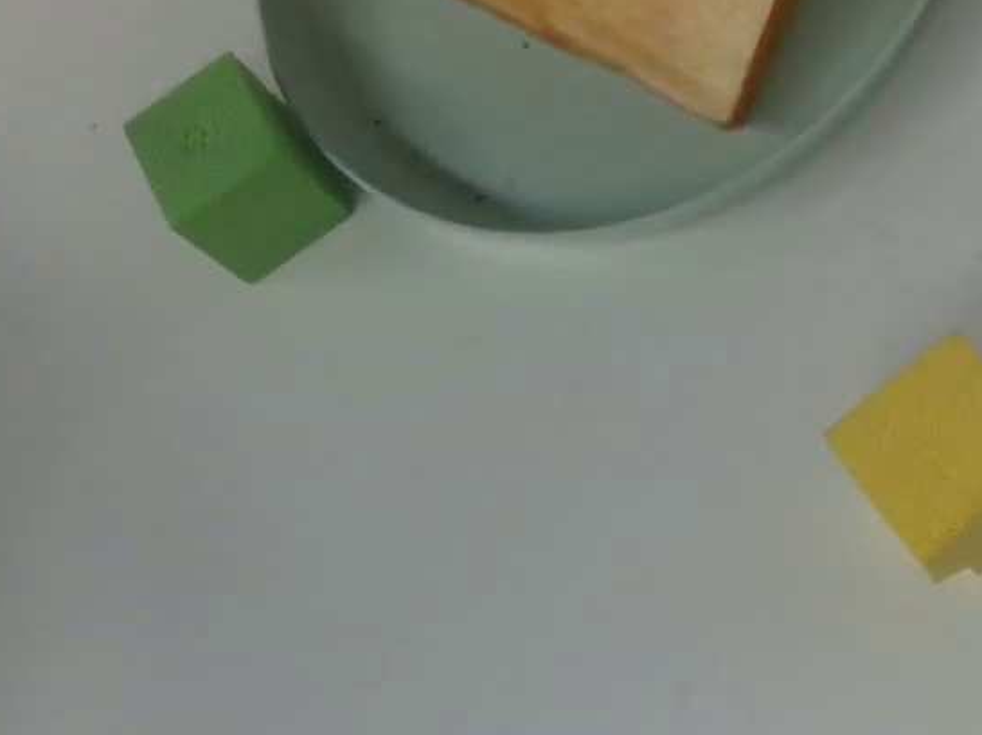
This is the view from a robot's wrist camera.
width (the green cube near (247, 185)) (inches)	1.5
dist the yellow cube near (950, 459) to the green cube near (247, 185) (inches)	7.4
